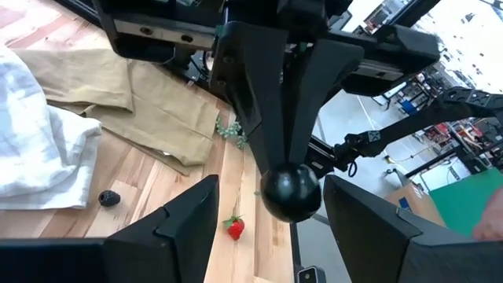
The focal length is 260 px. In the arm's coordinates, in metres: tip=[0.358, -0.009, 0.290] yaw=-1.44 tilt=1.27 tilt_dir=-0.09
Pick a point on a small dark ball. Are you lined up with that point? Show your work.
Small dark ball: at (291, 189)
Going straight down, the gripper lands at: (276, 188)
Gap right in the image ≈ -0.001 m
Gap up in the image ≈ -0.007 m
Image right, in the arm's axes = (cos(yaw), sin(yaw)) = (cos(-1.44), sin(-1.44)) = (0.130, -0.991)
Image up, in the arm's axes = (-sin(yaw), cos(yaw)) = (0.991, 0.130)
Move = gap right · image right + gap up · image up = -0.001 · (0.130, -0.991) + (-0.007) · (0.991, 0.130) = (-0.007, 0.000) m
Goal = tip + move = (0.358, -0.009) + (-0.007, 0.000) = (0.351, -0.009) m
Distance to move = √((-0.007)² + 0.000²) = 0.007 m
Lined up (within 0.02 m)? 0.007 < 0.02, so yes
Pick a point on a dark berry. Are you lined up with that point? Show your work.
Dark berry: at (108, 197)
Going straight down, the gripper lands at: (276, 188)
Gap right in the image ≈ -0.056 m
Gap up in the image ≈ 0.144 m, after correcting for the viewing angle (in raw pixels, the point is below the landing spot)
Image right, in the arm's axes = (cos(yaw), sin(yaw)) = (cos(-1.44), sin(-1.44)) = (0.130, -0.991)
Image up, in the arm's axes = (-sin(yaw), cos(yaw)) = (0.991, 0.130)
Move = gap right · image right + gap up · image up = -0.056 · (0.130, -0.991) + 0.144 · (0.991, 0.130) = (0.135, 0.074) m
Goal = tip + move = (0.358, -0.009) + (0.135, 0.074) = (0.493, 0.065) m
Distance to move = √(0.135² + 0.074²) = 0.154 m
Lined up (within 0.02 m)? 0.154 ≥ 0.02, so no
